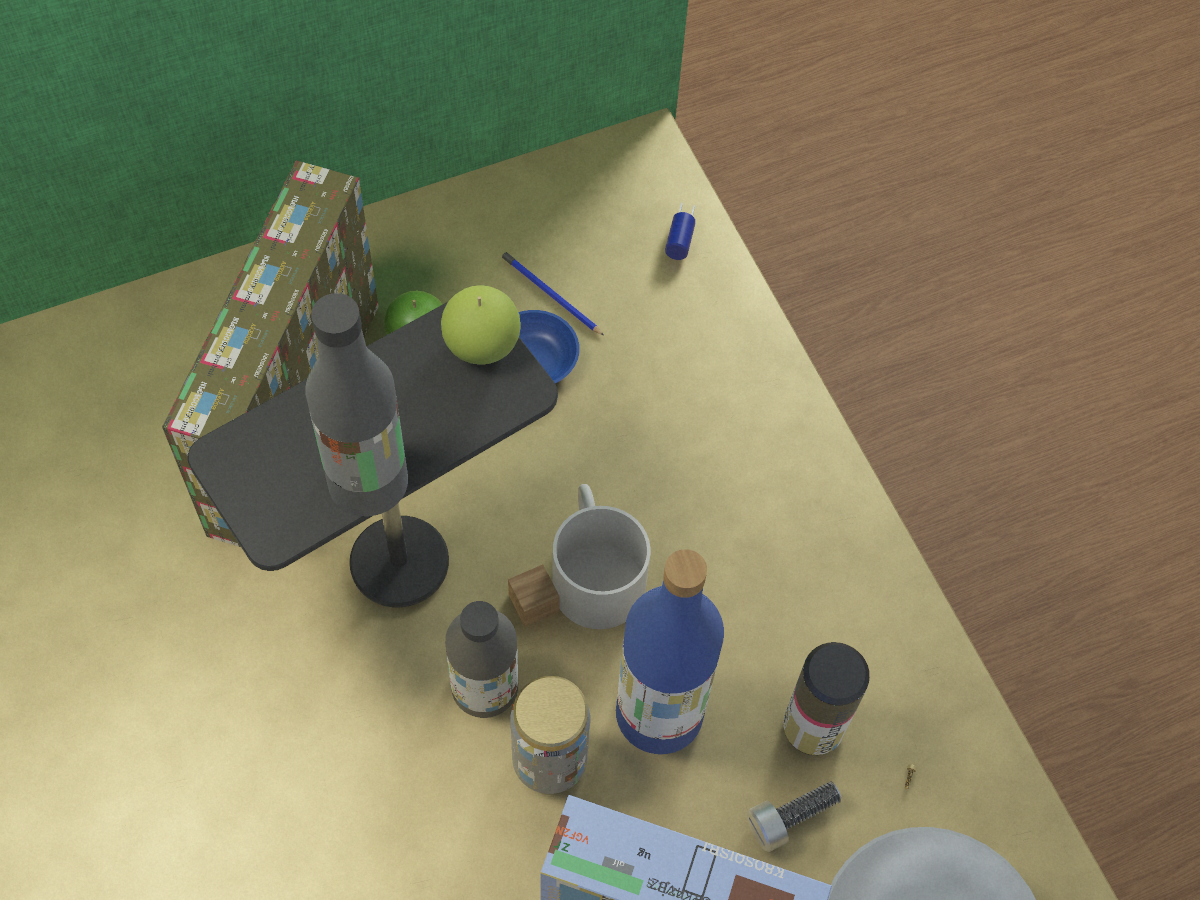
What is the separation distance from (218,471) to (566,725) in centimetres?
33.2

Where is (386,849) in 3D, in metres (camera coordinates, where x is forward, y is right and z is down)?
(1.403, -0.176, 0.330)

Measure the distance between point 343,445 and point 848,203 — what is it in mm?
1870

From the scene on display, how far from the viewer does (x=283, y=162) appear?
1.60 metres

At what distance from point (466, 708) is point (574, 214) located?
53.4 centimetres

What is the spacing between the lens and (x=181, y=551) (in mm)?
1524

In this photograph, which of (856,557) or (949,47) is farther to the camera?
(949,47)

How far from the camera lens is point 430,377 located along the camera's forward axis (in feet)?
4.33

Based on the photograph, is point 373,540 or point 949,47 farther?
point 949,47

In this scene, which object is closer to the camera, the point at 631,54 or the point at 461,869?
the point at 461,869

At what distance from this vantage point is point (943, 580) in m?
2.56

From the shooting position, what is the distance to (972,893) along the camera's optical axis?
138.4 centimetres

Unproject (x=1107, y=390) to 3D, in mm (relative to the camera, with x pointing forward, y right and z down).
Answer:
(2727, 814, -95)

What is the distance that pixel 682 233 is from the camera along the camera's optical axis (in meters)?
1.67

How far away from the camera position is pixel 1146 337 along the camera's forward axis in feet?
9.11

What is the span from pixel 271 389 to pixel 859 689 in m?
0.54

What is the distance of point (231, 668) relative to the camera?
1473 millimetres

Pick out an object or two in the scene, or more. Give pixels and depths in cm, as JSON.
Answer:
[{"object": "mug", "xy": [599, 563], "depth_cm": 152.6}, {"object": "bottle", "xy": [482, 660], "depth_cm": 135.8}]
